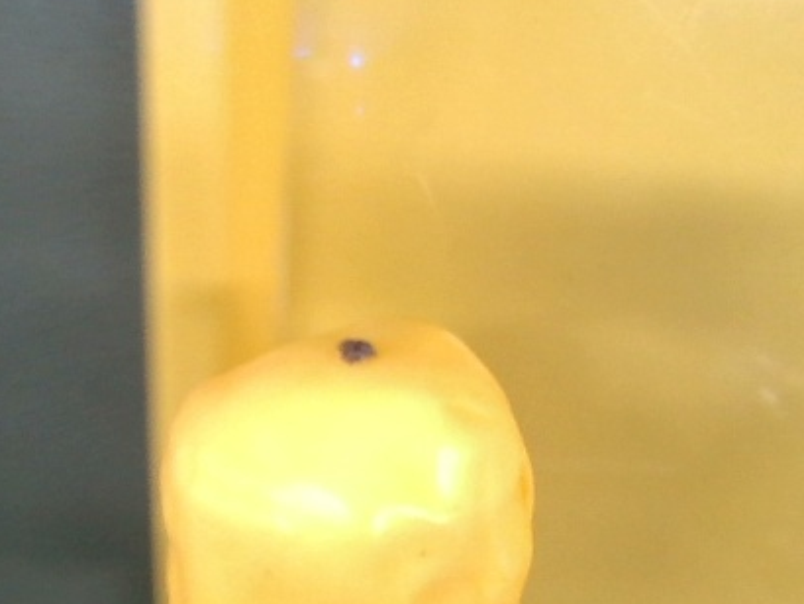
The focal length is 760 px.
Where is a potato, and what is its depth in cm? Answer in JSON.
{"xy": [346, 573], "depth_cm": 9.9}
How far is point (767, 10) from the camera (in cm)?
16.3
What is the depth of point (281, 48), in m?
0.161
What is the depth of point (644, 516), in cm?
21.4
